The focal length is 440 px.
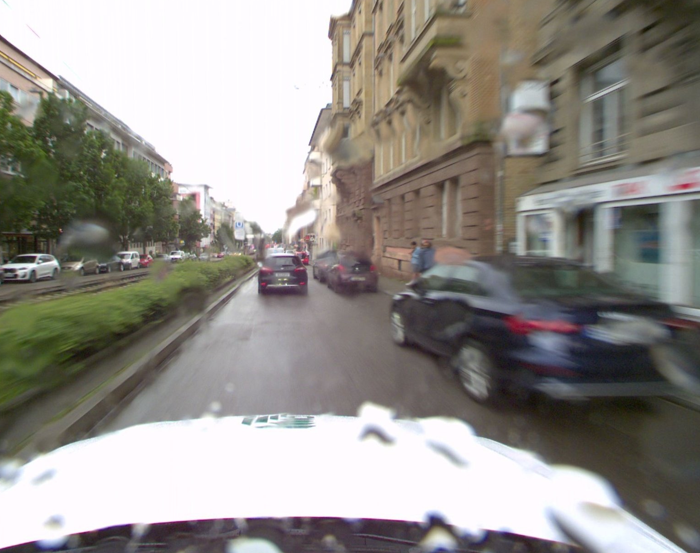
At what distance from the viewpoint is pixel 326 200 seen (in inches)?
1998

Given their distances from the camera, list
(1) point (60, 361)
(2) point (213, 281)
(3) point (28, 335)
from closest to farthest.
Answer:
(3) point (28, 335)
(1) point (60, 361)
(2) point (213, 281)

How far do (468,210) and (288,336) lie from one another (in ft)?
26.6

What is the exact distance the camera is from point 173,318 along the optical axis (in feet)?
27.7

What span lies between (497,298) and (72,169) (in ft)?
113

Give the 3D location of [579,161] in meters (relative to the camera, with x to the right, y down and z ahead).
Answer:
(4.36, -2.25, 9.50)

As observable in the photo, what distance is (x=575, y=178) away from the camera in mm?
9457

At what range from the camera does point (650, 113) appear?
7.71m

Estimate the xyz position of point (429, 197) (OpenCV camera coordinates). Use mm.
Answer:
(2815, -2969, 17250)

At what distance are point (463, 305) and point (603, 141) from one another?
5859mm

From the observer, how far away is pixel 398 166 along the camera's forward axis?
69.6ft

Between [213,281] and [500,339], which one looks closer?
[500,339]

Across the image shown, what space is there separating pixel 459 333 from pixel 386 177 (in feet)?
62.0

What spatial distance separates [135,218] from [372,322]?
41754 millimetres

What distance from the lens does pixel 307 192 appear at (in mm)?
78676

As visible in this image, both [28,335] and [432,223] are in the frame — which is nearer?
[28,335]

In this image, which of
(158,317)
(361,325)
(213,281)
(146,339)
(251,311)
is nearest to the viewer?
(146,339)

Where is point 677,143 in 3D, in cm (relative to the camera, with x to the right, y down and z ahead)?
(458, -191, 720)

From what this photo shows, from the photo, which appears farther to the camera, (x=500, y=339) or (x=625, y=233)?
(x=625, y=233)

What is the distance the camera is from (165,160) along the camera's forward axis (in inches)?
2867

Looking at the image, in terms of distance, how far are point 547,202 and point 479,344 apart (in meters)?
5.96

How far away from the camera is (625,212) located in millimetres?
8194

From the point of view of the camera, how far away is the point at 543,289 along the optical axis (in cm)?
461
